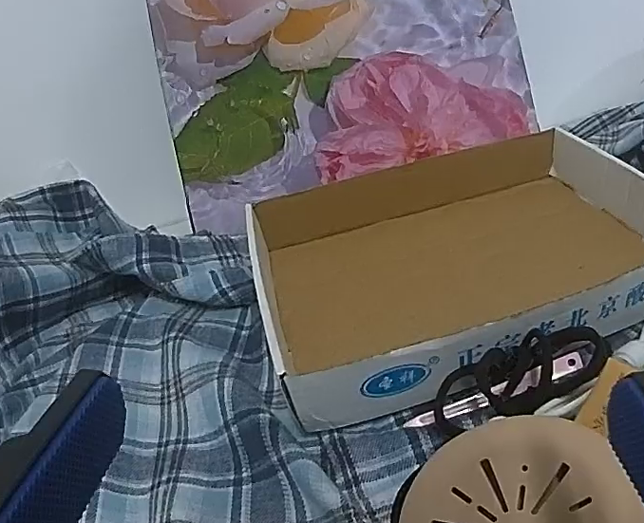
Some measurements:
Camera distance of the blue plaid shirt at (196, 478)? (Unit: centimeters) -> About 25.3 centimeters.
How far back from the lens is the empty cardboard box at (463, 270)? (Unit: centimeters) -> 35.3 centimeters, roughly.
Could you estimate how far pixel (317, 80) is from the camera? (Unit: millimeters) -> Somewhere near 449 millimeters.
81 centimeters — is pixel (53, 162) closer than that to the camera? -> Yes
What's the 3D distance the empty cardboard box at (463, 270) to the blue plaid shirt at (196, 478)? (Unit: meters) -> ~0.200 meters
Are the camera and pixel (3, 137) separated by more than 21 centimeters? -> Yes
